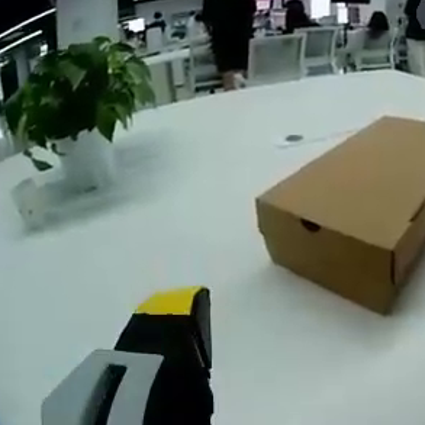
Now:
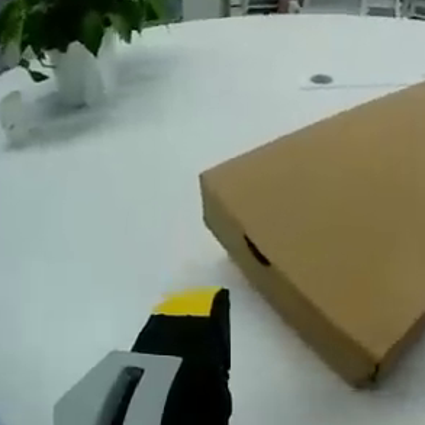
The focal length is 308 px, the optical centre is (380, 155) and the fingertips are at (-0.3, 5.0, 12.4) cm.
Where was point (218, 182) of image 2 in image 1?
[273, 198]
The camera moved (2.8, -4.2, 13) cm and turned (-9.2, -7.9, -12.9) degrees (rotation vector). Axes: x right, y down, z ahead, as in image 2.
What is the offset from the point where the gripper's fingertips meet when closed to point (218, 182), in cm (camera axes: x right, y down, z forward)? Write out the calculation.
Match in image 1: (273, 198)
Lens distortion: significant, but it mostly cancels in the depth
With the camera's turn undone = (273, 198) rotated by (9.2, 7.9, 12.9) degrees = (318, 129)
Shift in x = 318 - 218 = 100 px
Pixels from centre = 318 - 380 = -62 px
Depth = (focal length * move right - pixels from centre * move ahead) / shift = (308 * 2.8 - (-62) * 13) / 100 = (862.4 - (-806)) / 100 = 1668.4 / 100 = 16.7 cm
Right of the camera ~ -9.8 cm
Down from the camera ~ 1.6 cm
Offset = (right, down, depth) - fingertips = (-9.8, 1.6, 16.7) - (-0.3, 5.0, 12.4) = (-9.5, -3.4, 4.3) cm
Between the fingers? no
